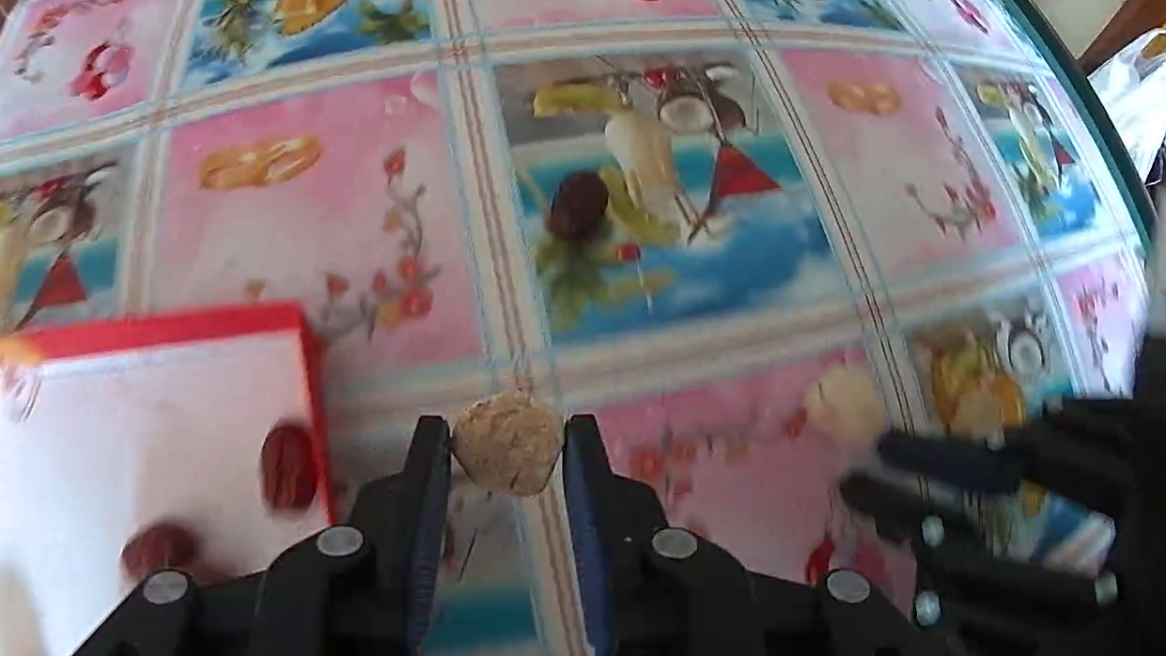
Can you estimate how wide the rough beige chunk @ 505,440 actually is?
roughly 22mm
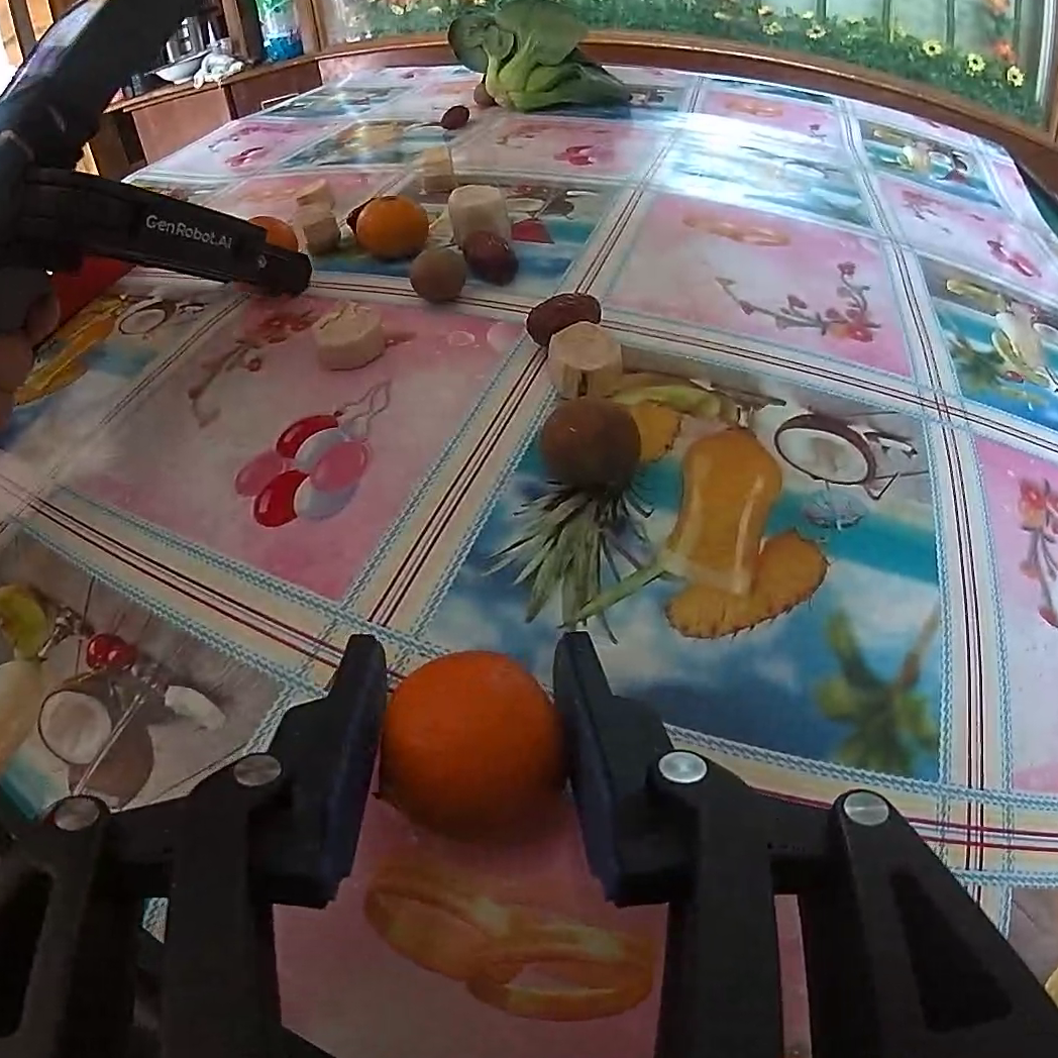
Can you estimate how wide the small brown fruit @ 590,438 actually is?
roughly 26mm
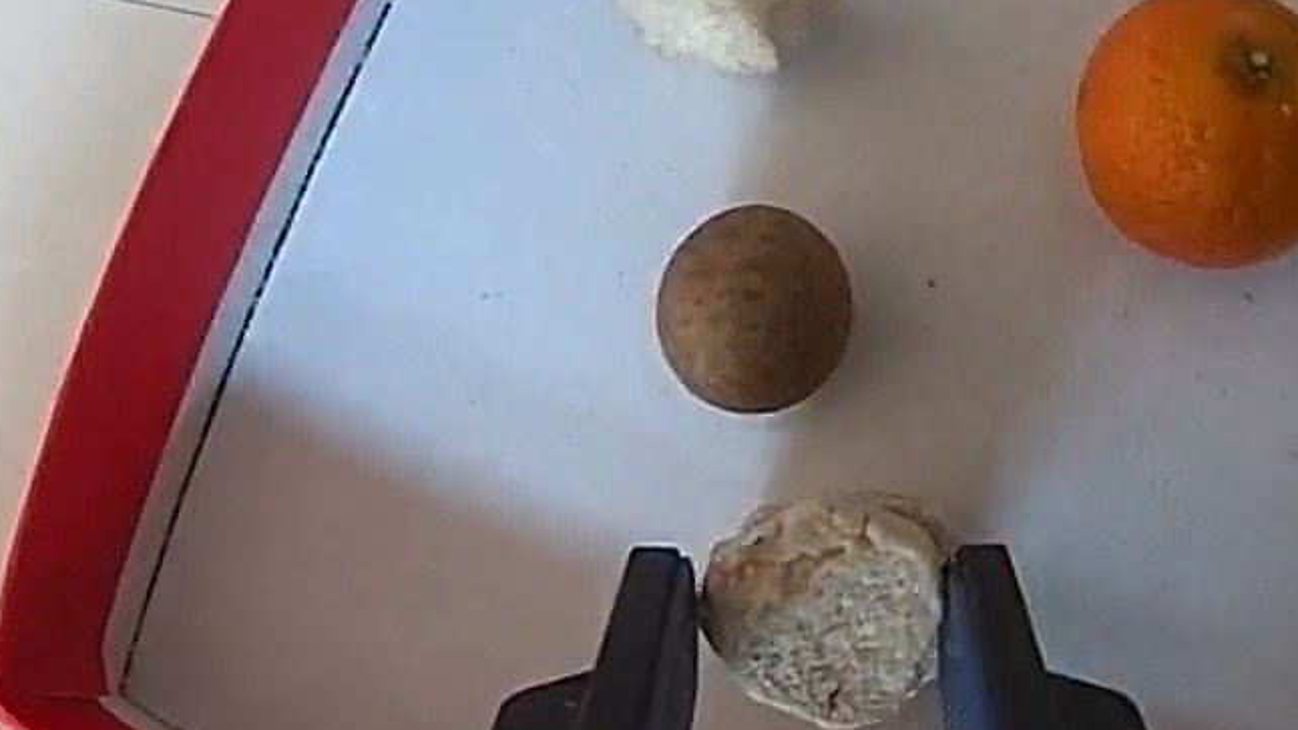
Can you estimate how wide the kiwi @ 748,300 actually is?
roughly 23mm
